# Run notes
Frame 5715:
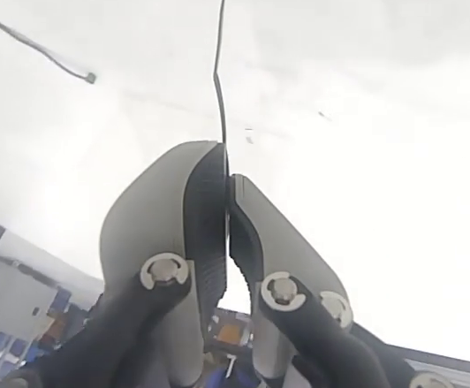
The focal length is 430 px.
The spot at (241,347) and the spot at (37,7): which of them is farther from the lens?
I'd go with the spot at (241,347).
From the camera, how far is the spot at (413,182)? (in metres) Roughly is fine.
Approximately 0.20 m.
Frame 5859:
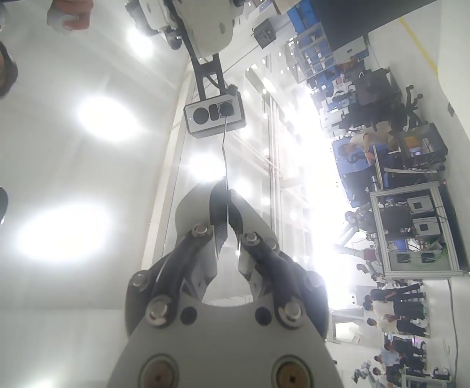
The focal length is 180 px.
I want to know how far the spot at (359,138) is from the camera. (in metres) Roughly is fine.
Close to 2.75 m.
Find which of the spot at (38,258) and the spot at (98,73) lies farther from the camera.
The spot at (98,73) lies farther out.
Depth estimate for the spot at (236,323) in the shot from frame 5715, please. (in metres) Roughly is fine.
I'd estimate 3.09 m.
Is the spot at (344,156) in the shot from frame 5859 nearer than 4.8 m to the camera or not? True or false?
true
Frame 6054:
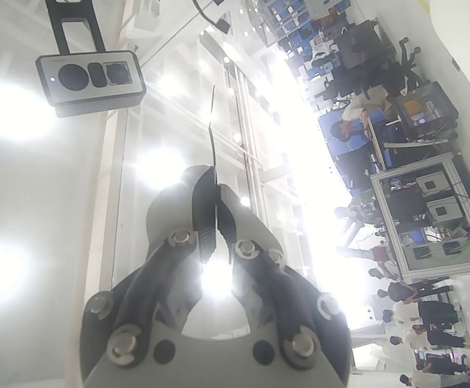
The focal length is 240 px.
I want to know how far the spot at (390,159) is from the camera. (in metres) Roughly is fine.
I'd say 2.91 m.
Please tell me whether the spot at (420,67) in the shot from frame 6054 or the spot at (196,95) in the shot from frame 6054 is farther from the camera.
The spot at (196,95) in the shot from frame 6054 is more distant.
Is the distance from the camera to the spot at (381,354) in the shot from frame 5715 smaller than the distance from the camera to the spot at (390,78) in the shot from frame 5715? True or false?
true
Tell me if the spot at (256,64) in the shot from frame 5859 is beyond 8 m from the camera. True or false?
false
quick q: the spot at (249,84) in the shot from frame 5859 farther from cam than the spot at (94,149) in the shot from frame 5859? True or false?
true
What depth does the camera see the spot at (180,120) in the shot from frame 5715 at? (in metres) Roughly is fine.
Its depth is about 0.22 m.
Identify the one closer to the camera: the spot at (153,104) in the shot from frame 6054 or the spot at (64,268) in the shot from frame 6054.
The closer one is the spot at (64,268) in the shot from frame 6054.
